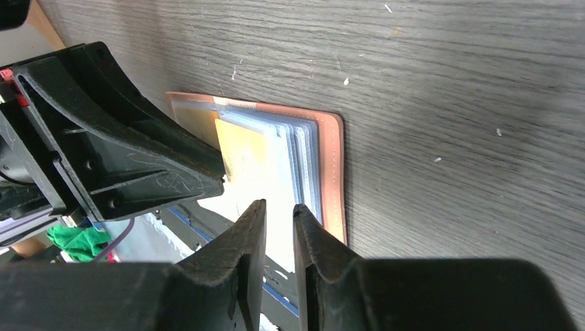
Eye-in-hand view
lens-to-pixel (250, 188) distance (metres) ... 0.197
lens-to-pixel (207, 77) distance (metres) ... 0.208
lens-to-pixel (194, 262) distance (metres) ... 0.076
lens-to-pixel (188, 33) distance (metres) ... 0.202
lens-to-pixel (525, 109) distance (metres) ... 0.099
